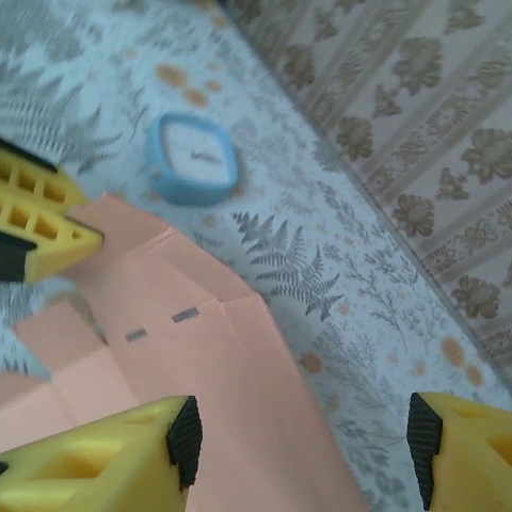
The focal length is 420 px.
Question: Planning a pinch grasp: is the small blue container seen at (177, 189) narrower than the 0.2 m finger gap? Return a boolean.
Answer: True

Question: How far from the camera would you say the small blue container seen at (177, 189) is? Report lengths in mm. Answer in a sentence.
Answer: In camera coordinates, the small blue container seen at (177, 189) has a depth of 409 mm.

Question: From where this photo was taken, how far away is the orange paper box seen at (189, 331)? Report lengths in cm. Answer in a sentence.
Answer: The range from the camera to the orange paper box seen at (189, 331) is 23.3 cm.

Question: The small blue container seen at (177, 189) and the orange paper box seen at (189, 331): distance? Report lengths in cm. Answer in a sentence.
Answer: Going straight from the small blue container seen at (177, 189) to the orange paper box seen at (189, 331) covers 21.4 cm.

